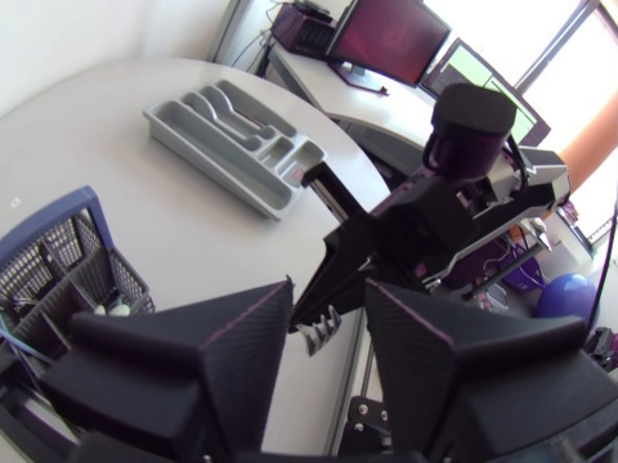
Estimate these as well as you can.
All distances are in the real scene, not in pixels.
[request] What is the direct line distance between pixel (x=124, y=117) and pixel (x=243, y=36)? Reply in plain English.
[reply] About 1.1 m apart.
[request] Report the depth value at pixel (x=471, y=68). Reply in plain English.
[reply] The camera is 1.3 m from pixel (x=471, y=68).
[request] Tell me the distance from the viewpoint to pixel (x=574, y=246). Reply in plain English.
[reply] Looks like 2.3 m.
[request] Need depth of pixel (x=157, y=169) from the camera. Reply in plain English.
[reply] The depth is 0.5 m.
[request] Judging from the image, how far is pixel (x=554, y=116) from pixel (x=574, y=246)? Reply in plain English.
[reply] Approximately 1.6 m.
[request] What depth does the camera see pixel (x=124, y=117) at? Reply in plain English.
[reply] Somewhere near 0.5 m.
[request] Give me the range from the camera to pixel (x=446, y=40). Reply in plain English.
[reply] Roughly 1.2 m.
